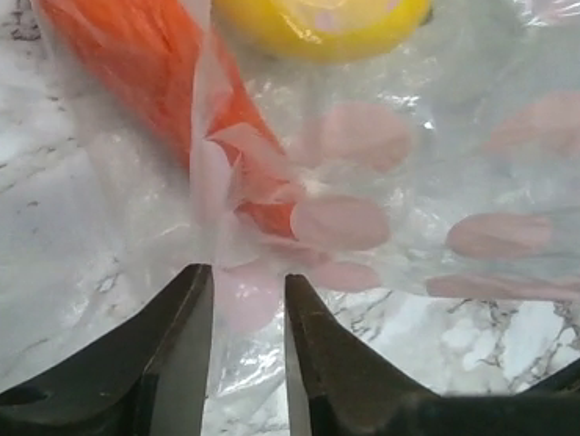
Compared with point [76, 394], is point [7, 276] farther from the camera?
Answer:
yes
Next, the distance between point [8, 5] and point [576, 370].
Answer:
Around 13.9 in.
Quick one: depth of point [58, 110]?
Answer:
Depth: 7.1 in.
